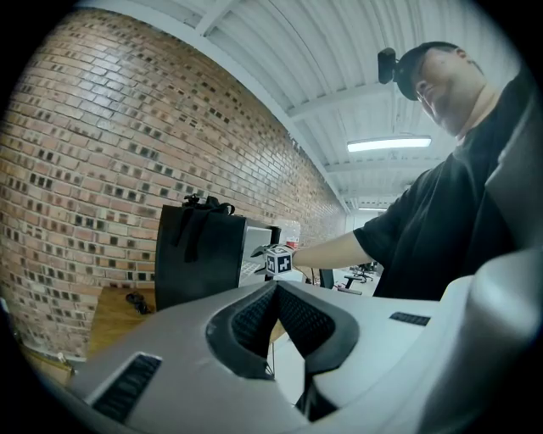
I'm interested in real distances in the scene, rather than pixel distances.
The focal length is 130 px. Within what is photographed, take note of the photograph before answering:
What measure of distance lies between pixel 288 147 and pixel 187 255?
1.66 meters

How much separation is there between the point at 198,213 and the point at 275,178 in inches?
44.15

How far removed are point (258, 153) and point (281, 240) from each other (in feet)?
2.81

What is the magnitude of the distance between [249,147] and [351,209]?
4.11m

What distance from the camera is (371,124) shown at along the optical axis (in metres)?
1.41

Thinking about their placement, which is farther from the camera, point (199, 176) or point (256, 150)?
point (256, 150)

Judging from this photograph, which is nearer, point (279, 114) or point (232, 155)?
point (232, 155)

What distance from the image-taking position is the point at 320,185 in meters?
2.52

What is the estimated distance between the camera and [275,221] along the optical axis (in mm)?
1356

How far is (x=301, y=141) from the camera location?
1.74 m

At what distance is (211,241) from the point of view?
34.4 cm

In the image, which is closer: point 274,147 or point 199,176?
point 199,176

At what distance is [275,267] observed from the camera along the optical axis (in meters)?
0.41

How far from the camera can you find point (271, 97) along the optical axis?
1.21 meters

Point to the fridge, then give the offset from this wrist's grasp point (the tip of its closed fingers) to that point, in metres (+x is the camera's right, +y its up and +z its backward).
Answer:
(200, 254), offset (-0.224, -0.065, -0.233)

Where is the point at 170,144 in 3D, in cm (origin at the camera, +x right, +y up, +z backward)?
(-61.8, 43.0, -59.3)

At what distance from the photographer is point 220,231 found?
0.34m

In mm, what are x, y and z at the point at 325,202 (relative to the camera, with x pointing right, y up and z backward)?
(1214, 305, -2837)
